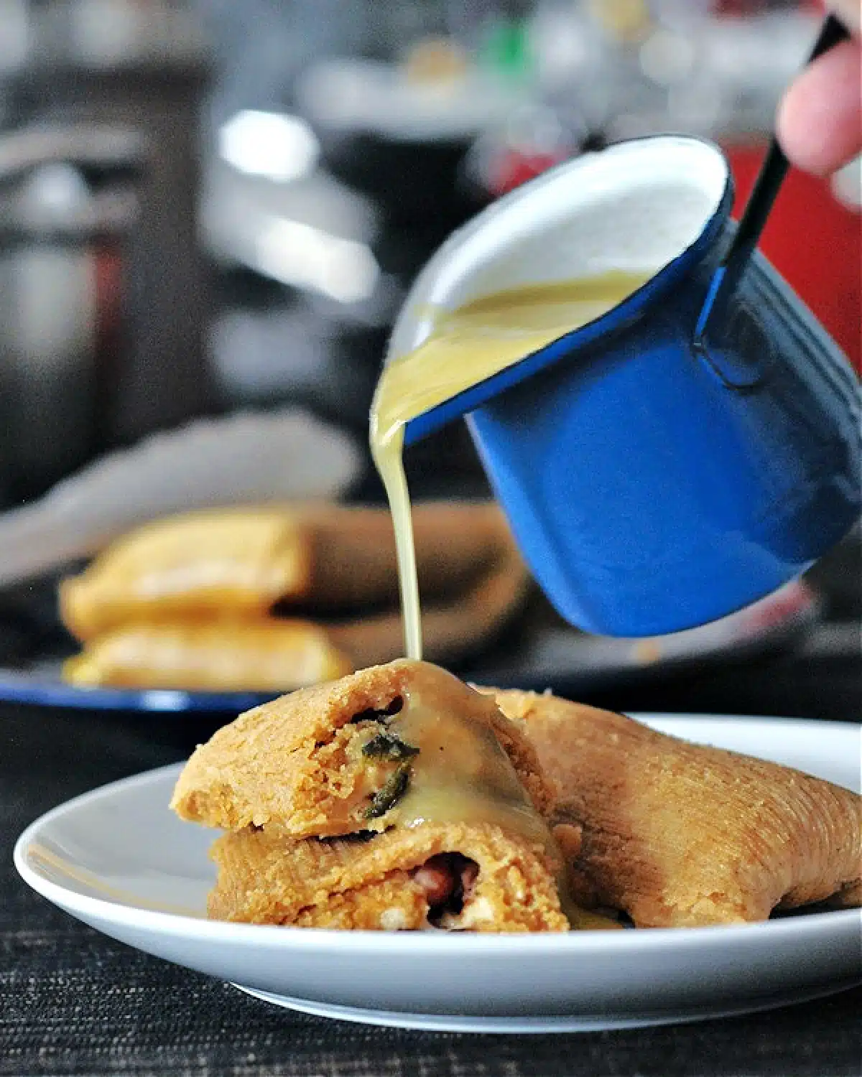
depth of the black mug handle located at (756, 209): 0.526 m
